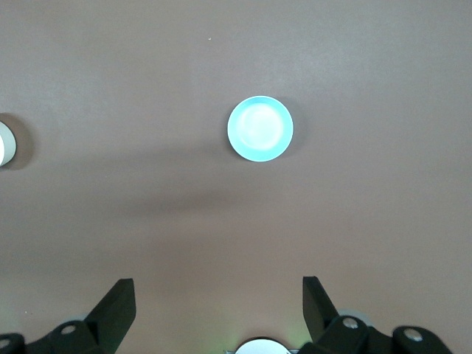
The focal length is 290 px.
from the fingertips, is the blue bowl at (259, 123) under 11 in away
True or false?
False
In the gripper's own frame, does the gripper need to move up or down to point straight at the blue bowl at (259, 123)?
Up
